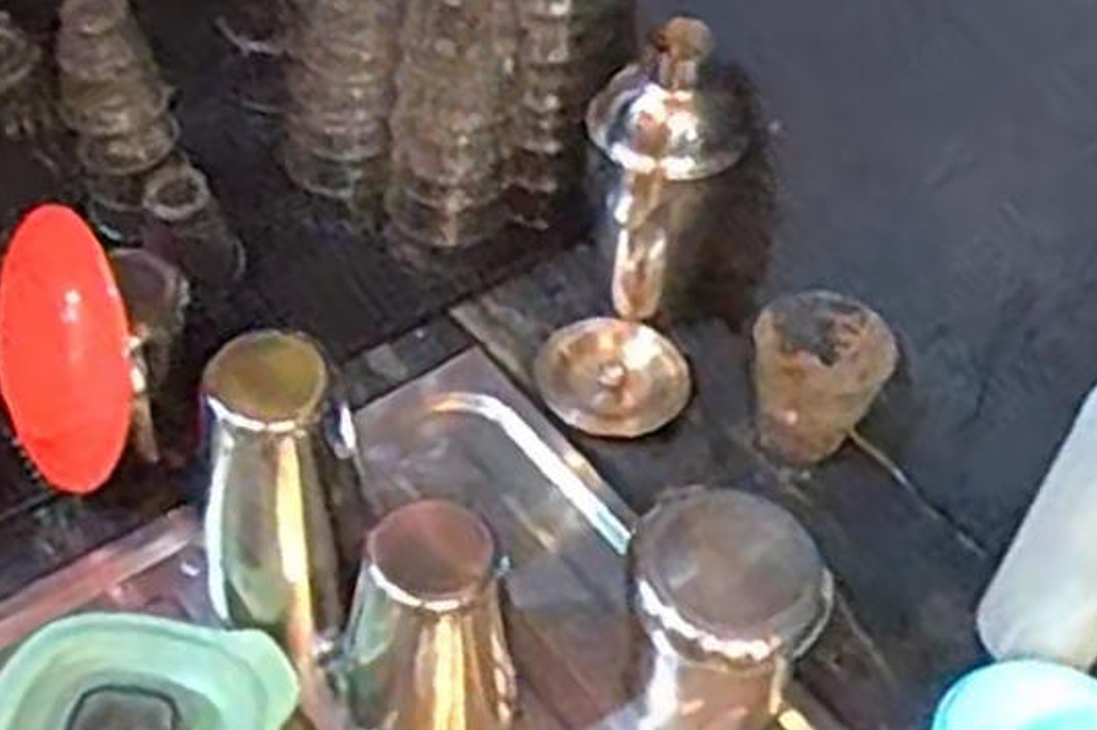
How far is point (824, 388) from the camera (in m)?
0.803
